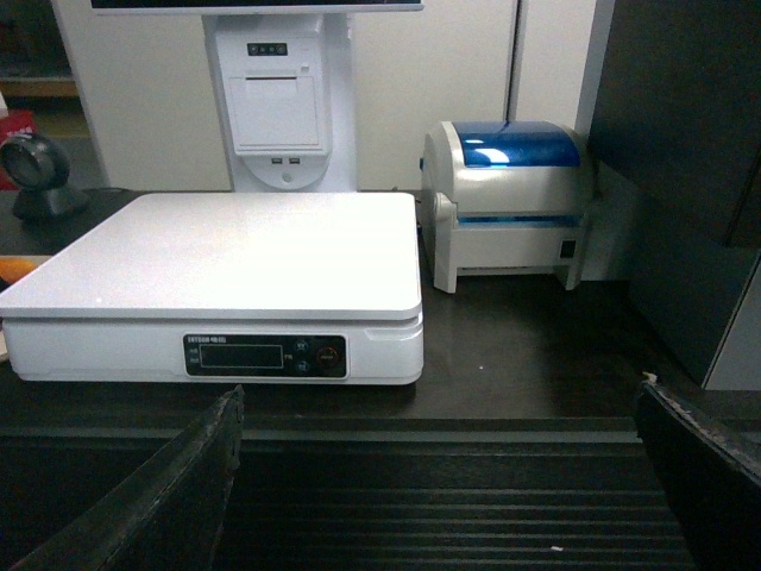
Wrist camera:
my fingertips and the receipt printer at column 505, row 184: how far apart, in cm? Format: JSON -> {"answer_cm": 43.7}
